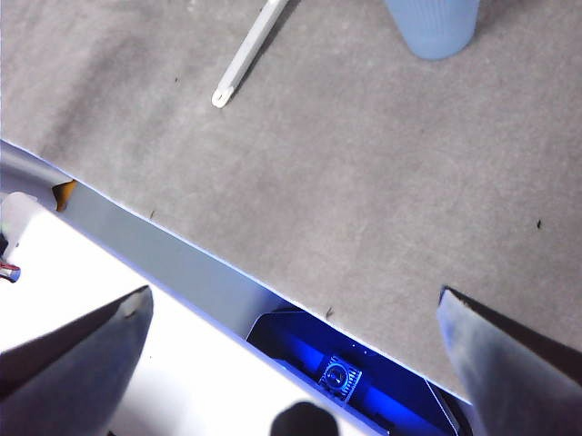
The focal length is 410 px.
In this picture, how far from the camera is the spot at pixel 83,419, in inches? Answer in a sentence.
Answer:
The range from the camera to the spot at pixel 83,419 is 3.7 in.
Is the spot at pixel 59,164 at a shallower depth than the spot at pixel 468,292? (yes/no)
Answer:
No
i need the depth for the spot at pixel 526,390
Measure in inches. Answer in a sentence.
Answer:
The spot at pixel 526,390 appears at a camera distance of 3.6 in.
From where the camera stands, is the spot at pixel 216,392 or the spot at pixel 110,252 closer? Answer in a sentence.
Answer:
When the spot at pixel 216,392 and the spot at pixel 110,252 are compared by distance to the camera, the closer is the spot at pixel 216,392.
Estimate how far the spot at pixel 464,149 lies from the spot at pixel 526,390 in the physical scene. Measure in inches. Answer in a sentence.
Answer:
From the spot at pixel 526,390 to the spot at pixel 464,149 it is 9.8 in.
